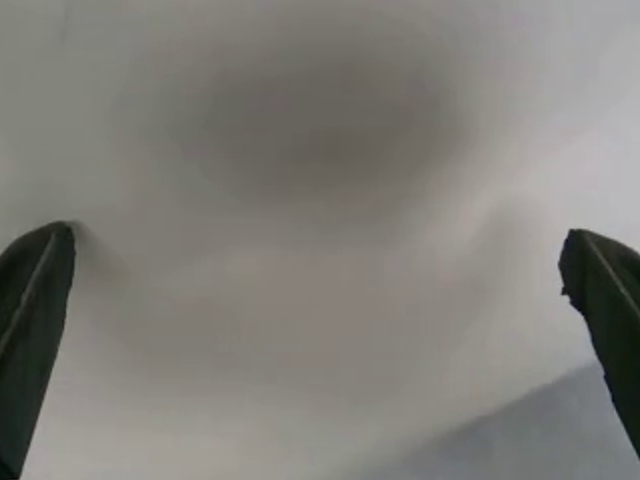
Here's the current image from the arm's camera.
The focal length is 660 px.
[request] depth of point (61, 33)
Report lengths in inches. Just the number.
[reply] 4.6
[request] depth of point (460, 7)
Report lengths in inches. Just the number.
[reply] 5.4
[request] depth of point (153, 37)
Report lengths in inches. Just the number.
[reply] 4.9
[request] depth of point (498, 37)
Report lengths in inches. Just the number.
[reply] 5.9
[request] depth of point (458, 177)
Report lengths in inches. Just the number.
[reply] 7.3
